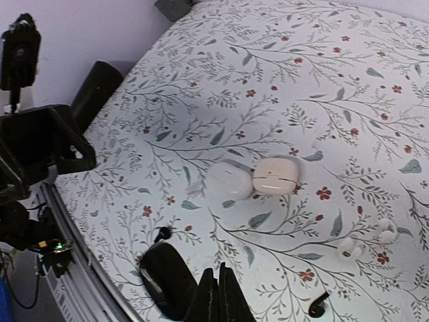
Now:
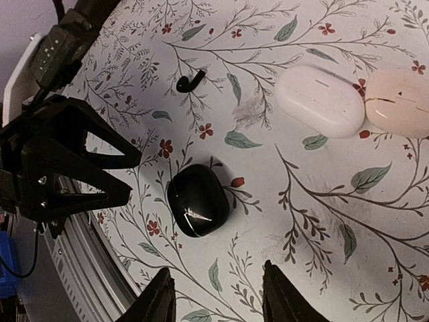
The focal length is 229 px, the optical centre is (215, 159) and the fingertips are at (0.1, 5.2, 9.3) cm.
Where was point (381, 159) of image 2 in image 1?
[265, 209]
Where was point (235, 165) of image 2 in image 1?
[187, 219]
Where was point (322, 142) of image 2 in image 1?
[233, 203]
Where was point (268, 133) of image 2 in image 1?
[204, 200]
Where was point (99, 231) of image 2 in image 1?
[99, 267]
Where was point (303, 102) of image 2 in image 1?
[218, 183]
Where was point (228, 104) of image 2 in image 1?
[183, 185]
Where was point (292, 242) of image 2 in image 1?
[218, 258]
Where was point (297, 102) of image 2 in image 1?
[216, 183]
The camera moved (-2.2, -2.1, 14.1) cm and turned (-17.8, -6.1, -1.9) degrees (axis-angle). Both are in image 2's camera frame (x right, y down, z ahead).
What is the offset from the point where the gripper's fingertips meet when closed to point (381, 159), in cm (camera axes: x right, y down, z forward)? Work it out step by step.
In image 1: (265, 209)
Lens distortion: too large to triangulate
Depth ≈ 12.5 cm
Right of the camera ≈ 11.1 cm
Down from the camera ≈ 0.0 cm
From the fingertips = (right, down, depth) - fingertips = (11.1, 0.0, 12.5) - (0.1, 5.2, 9.3) = (11.0, -5.2, 3.2) cm
Between the fingers? no
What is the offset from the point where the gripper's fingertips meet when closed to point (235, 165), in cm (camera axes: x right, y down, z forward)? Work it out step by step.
In image 1: (187, 219)
Lens distortion: small
With the camera's turn undone = (187, 219) rotated by (17.8, 6.1, 1.9) degrees = (211, 146)
Disparity in x = 211 - 235 = -24 px
Pixels from centre = 211 - 215 = -4 px
Depth = (focal length * move right - pixels from centre * move ahead) / disparity = (229 * (-2.2) - (-4) * 14.1) / (-24) = (-503.8 - (-56.4)) / (-24) = -447.4 / (-24) = 18.6 cm
Right of the camera = (x - centre x) * depth / focal length = (235 - 215) * 18.6 / 229 = 1.6 cm
Down from the camera = (y - centre y) * depth / focal length = (165 - 159) * 18.6 / 229 = 0.5 cm
From the fingertips = (right, down, depth) - fingertips = (1.6, 0.5, 18.6) - (0.1, 5.2, 9.3) = (1.5, -4.7, 9.3) cm
Between the fingers? no
